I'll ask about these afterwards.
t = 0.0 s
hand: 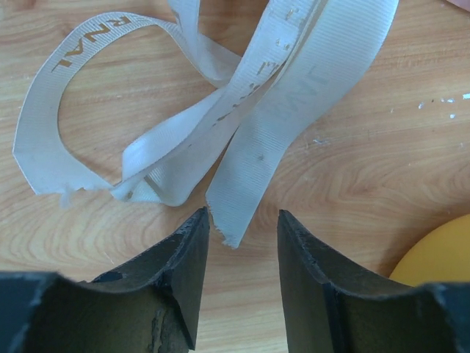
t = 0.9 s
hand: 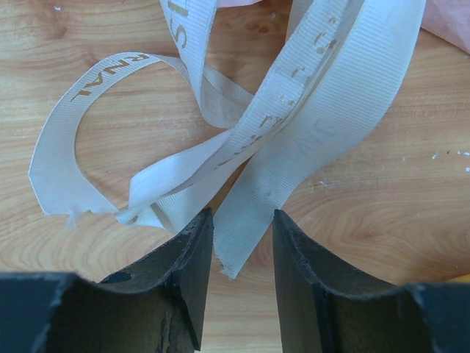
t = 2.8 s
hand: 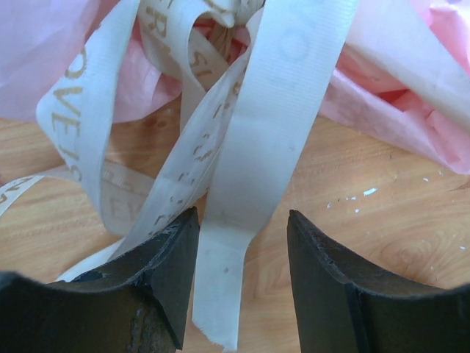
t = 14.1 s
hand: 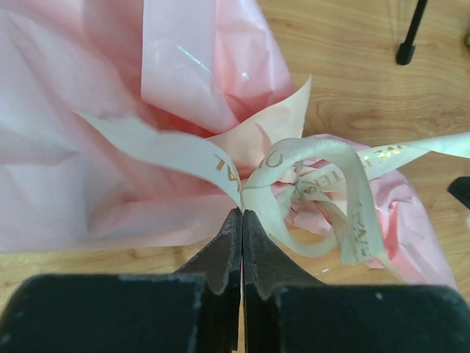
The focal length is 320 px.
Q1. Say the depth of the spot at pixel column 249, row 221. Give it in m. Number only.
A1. 0.124

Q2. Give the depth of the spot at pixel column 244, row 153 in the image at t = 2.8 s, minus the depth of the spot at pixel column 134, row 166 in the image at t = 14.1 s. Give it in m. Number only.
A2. -0.056

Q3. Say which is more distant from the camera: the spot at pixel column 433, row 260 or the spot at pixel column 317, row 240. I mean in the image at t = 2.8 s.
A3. spot at pixel column 433, row 260

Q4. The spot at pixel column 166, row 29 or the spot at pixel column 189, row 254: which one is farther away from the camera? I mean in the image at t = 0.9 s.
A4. spot at pixel column 166, row 29

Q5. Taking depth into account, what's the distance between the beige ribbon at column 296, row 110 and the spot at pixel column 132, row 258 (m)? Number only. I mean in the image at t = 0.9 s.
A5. 0.109

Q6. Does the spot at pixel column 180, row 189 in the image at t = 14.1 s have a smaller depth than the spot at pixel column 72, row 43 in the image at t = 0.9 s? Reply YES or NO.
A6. NO.

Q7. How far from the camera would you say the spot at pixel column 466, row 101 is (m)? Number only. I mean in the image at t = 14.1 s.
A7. 0.402

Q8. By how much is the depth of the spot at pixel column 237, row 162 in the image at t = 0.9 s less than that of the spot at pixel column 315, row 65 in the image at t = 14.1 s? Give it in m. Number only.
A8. 0.173

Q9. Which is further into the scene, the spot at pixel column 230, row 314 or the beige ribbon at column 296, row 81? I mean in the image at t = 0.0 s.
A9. spot at pixel column 230, row 314

